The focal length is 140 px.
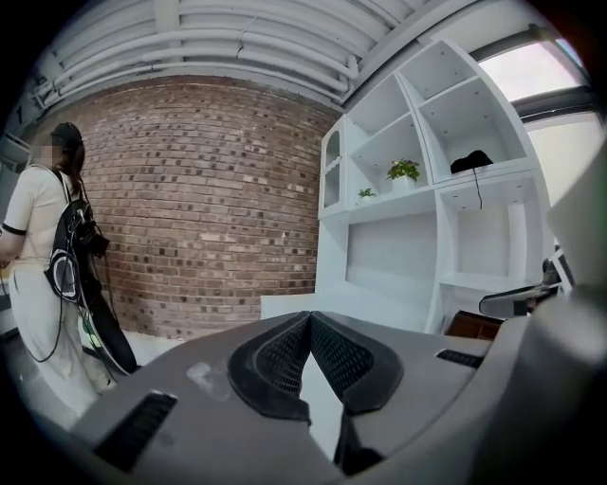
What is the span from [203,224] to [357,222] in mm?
979

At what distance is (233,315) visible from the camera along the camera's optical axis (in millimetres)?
830

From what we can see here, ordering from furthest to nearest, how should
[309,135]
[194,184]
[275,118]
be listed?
1. [309,135]
2. [275,118]
3. [194,184]

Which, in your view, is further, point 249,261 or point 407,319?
point 249,261

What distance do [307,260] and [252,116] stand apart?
1.200m

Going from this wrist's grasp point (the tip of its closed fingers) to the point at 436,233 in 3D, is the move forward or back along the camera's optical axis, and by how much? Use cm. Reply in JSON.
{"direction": "forward", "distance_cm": 40.5}

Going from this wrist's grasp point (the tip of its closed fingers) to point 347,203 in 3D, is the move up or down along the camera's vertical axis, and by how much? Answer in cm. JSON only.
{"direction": "up", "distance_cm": 24.3}

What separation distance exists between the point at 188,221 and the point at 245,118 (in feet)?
2.776

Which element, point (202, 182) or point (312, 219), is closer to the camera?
point (202, 182)

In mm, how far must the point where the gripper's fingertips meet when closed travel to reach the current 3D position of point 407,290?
757

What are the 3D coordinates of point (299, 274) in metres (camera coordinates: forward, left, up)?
(1.018, 0.054, -0.232)

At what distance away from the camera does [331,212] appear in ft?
2.598

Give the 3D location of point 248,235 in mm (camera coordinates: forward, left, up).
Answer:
(874, 373, 43)

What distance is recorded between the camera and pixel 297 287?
3.323ft

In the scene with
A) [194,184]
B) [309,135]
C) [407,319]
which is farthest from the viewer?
[309,135]

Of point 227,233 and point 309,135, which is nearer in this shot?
point 227,233

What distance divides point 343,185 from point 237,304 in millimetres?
960

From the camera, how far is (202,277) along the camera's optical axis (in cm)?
75.8

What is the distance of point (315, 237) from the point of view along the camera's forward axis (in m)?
1.070

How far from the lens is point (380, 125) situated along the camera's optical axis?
2.250ft

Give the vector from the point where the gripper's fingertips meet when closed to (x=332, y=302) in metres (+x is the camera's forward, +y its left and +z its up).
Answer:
(0.680, -0.141, -0.299)

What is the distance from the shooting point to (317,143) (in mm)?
1078

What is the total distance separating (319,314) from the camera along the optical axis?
3.97 inches

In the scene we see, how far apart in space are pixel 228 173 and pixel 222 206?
225mm

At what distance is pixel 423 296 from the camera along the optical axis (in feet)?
1.806

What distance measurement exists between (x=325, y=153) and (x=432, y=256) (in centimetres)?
89.0

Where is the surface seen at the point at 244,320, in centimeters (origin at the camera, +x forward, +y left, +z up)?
(85.7, 42.3, -53.4)
